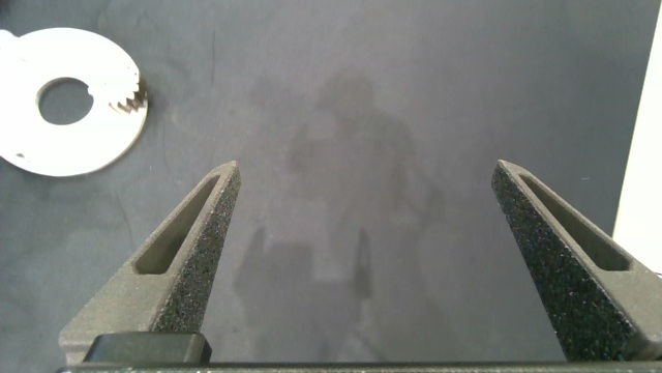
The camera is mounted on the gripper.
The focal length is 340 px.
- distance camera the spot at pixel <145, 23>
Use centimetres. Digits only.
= 33.8
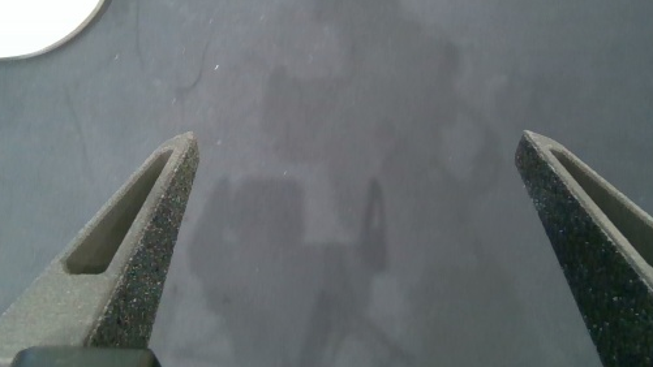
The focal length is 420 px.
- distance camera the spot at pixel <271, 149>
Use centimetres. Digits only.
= 28.0
